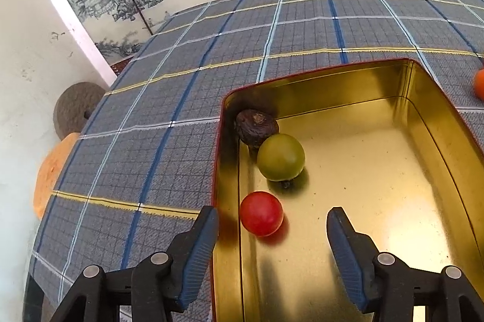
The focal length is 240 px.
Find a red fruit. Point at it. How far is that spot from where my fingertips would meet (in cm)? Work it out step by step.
Where the fingertips would meet: pixel (270, 210), depth ≈ 13.1 cm
Red fruit: pixel (261, 213), depth ≈ 15.5 cm
Forward = object depth − fingertip depth = 15.5 − 13.1 = 2.4 cm
Right of the fingertips ≈ -0.6 cm
Down from the fingertips ≈ 0.8 cm
Distance = √(forward² + right² + down²) = √(2.4² + (-0.6)² + 0.8²) = 2.6 cm
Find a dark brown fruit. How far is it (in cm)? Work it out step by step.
Location: (256, 126)
Opposite edges: (239, 138), (268, 114)
Apparent size = √((268 − 239)² + (138 − 114)²) = 38 px
Actual size ≈ 3.4 cm
Depth = focal length × actual size ÷ apparent size = 240 × 3.4 ÷ 38 = 21.5 cm
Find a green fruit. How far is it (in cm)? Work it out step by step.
Location: (281, 157)
Opposite edges: (263, 176), (298, 141)
Apparent size = √((298 − 263)² + (176 − 141)²) = 49 px
Actual size ≈ 3.7 cm
Depth = focal length × actual size ÷ apparent size = 240 × 3.7 ÷ 49 = 18.1 cm
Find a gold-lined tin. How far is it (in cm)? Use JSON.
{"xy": [448, 134], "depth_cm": 15.3}
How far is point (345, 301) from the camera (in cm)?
13.1
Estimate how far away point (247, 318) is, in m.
0.14
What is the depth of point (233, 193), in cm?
18.0
